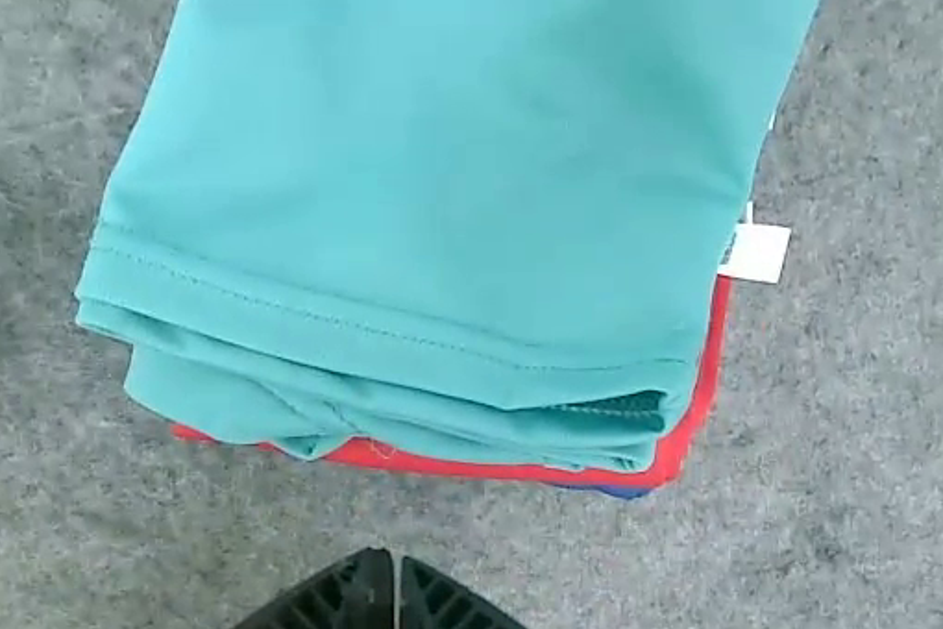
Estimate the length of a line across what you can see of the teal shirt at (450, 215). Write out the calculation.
True size ≈ 15.5 cm
Opposite edges: (112, 176), (783, 254)
Size in the image = √((783 - 112)² + (254 - 176)²) = 676 px
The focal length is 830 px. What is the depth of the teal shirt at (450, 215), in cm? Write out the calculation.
Depth = focal length · true size / size in the image = 830 · 15.5 / 676 = 19.0 cm
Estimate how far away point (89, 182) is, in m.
0.243
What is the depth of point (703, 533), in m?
0.298
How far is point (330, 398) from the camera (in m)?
0.200
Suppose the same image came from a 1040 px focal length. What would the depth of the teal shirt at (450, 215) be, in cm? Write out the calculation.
Depth = focal length · true size / size in the image = 1040 · 15.5 / 676 = 23.8 cm
